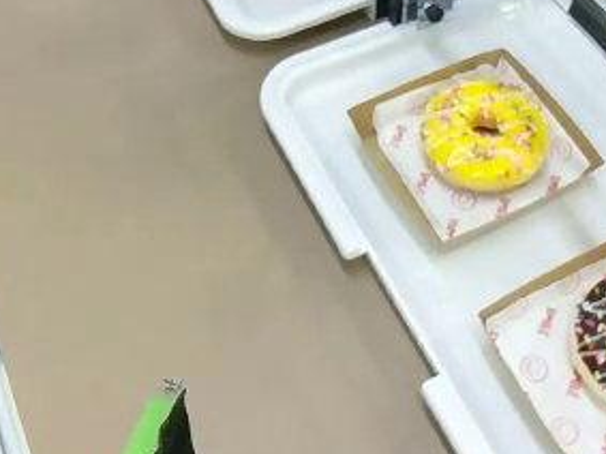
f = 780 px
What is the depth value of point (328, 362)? Around 493 mm
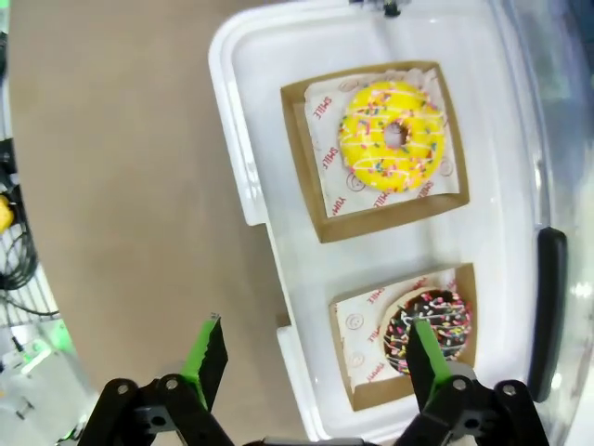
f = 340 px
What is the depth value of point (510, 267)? Around 320 mm
